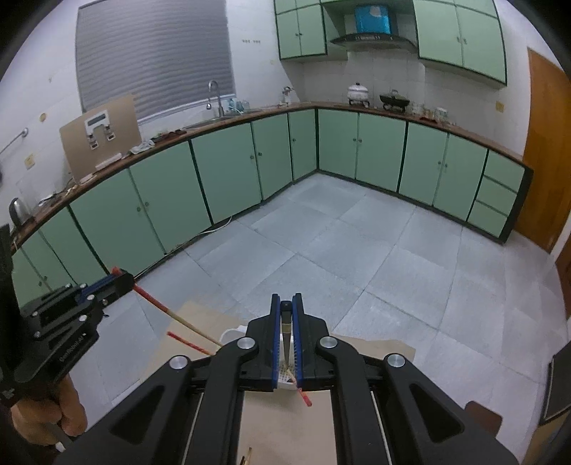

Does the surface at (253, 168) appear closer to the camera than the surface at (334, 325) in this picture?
No
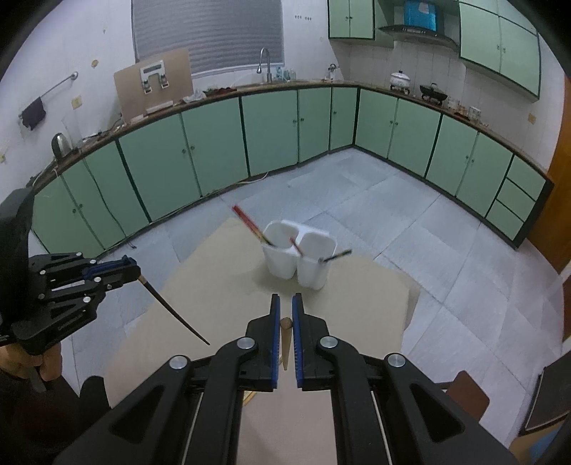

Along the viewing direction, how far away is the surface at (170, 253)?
Around 1.28 m
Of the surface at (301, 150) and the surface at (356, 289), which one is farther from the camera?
The surface at (301, 150)
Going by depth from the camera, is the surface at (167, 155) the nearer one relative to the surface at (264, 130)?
Yes
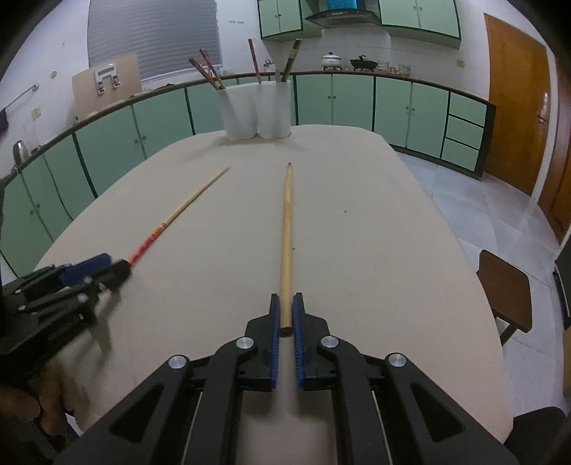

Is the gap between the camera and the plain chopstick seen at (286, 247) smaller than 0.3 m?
Yes
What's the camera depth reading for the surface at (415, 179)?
Around 0.26 m
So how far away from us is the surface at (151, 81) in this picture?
Around 1.31 m
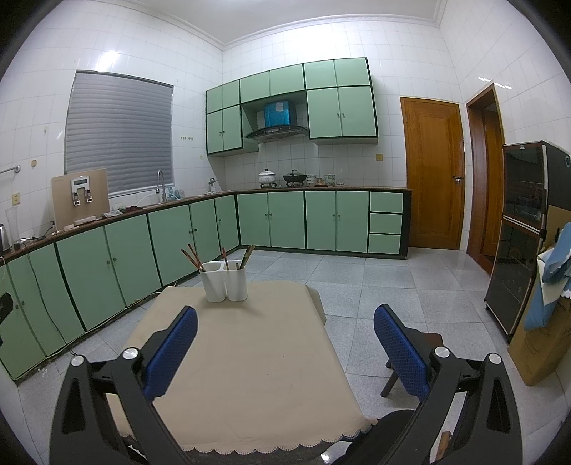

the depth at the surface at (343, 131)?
Around 2.16 m
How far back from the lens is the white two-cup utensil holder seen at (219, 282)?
Around 0.69 m
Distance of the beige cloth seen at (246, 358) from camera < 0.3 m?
No
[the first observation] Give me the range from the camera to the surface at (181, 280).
Around 1.30 m
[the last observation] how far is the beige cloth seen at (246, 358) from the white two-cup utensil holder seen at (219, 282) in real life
Around 0.29 m
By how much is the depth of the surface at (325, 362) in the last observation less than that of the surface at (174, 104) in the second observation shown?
0.70 m
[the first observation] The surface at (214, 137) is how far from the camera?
Around 1.32 m
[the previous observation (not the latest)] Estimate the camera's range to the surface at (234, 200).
Around 0.24 m
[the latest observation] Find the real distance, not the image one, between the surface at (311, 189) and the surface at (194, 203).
Around 1.29 m
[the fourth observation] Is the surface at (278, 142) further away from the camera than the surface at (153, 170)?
Yes
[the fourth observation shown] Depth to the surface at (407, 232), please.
Around 2.14 m
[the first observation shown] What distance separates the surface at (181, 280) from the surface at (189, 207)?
Around 0.50 m
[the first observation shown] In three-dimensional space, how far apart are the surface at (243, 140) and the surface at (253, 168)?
Around 0.25 m
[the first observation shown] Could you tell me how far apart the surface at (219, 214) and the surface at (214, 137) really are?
Around 0.59 m
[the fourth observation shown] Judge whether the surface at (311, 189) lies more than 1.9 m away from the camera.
Yes
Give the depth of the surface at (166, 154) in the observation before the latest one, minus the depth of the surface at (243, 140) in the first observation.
-1.03 m
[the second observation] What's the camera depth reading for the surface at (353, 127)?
Around 2.14 m
